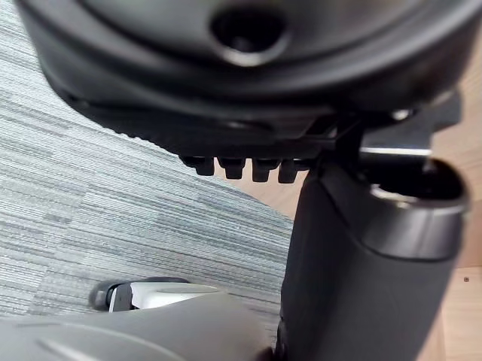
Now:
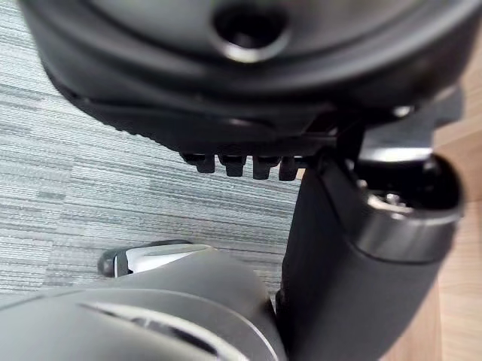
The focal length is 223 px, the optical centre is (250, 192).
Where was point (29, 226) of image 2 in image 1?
[28, 247]
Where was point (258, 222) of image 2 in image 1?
[260, 266]
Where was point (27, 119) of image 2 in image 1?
[51, 144]
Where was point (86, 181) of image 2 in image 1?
[96, 208]
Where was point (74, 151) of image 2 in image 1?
[90, 178]
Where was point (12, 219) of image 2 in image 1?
[12, 239]
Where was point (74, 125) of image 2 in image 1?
[96, 154]
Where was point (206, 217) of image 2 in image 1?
[208, 256]
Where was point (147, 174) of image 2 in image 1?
[157, 208]
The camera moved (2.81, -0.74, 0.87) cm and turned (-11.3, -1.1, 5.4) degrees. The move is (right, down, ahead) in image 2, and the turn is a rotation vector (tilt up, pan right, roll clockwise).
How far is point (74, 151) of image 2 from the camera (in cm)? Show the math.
Match in image 1: (90, 178)
Lens distortion: small
Without the rotation = (90, 178) rotated by (11.3, 1.1, -5.4) degrees = (90, 149)
Disparity in x = 90 − 74 = 16 px
Pixels from centre = 90 − 250 = -160 px
Depth = (focal length × move right − pixels from centre × move ahead) ÷ disparity = (223 × 2.81 − (-160) × 0.87) ÷ 16 = (626.63 − (-139.2)) ÷ 16 = 765.83 ÷ 16 = 47.9 cm
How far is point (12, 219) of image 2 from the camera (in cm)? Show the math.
Match in image 1: (12, 239)
Lens distortion: small
Without the rotation = (12, 239) rotated by (11.3, 1.1, -5.4) degrees = (31, 215)
Disparity in x = 31 − 12 = 19 px
Pixels from centre = 31 − 250 = -219 px
Depth = (focal length × move right − pixels from centre × move ahead) ÷ disparity = (223 × 2.81 − (-219) × 0.87) ÷ 19 = (626.63 − (-190.53)) ÷ 19 = 817.16 ÷ 19 = 43.0 cm
